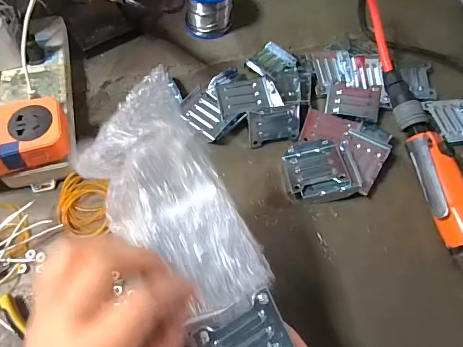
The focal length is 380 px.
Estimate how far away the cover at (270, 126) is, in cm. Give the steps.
Endpoints: (247, 130), (301, 121)
Actual size: about 6.1 cm
Apparent size = sqrt((301 - 247)^2 + (130 - 121)^2) = 55 px
Distance from the camera = focal length * actual size / apparent size = 380 * 6.1 / 55 = 42.1 cm
